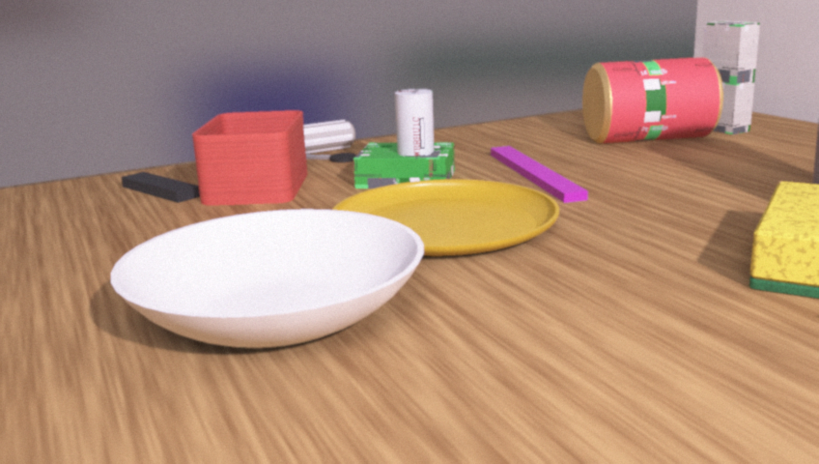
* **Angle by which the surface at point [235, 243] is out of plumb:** 41°
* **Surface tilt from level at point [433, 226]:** 0°
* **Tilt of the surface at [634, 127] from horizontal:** 62°
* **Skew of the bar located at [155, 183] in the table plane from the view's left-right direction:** 42°
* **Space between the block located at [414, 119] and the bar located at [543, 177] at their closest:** 46 millimetres
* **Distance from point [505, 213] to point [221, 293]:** 213 millimetres
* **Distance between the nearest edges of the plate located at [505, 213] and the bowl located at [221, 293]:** 21 millimetres
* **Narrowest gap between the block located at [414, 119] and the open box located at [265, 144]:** 45 millimetres
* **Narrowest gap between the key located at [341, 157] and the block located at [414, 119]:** 40 millimetres
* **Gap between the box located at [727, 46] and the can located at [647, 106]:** 8 millimetres
